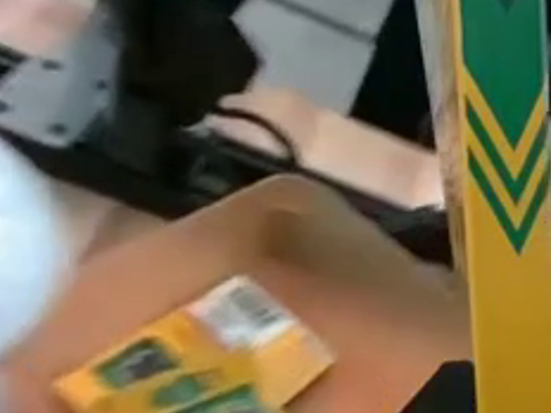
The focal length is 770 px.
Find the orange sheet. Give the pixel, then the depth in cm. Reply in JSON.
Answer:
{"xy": [359, 255], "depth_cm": 41.9}

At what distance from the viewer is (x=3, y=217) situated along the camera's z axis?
0.19 m

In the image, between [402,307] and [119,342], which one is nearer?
[119,342]

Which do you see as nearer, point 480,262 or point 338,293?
point 480,262

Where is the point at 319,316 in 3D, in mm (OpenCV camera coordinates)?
(25, 60, 418)

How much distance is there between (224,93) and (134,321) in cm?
12.6

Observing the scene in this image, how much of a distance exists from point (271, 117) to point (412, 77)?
197 mm

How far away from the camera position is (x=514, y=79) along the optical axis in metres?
0.08

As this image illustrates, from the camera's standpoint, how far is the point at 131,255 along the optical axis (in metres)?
0.41

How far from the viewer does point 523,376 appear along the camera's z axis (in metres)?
0.08

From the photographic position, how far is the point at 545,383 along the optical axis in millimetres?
77

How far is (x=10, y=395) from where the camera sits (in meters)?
0.35

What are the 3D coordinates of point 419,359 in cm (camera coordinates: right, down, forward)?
(7.9, 8.4, 41.3)

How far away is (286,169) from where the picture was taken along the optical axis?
1.632ft

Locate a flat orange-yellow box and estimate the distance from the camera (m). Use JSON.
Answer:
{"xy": [492, 183], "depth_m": 0.078}

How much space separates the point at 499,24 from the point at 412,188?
47.6 centimetres

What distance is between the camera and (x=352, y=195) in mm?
498

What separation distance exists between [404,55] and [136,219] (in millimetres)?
344
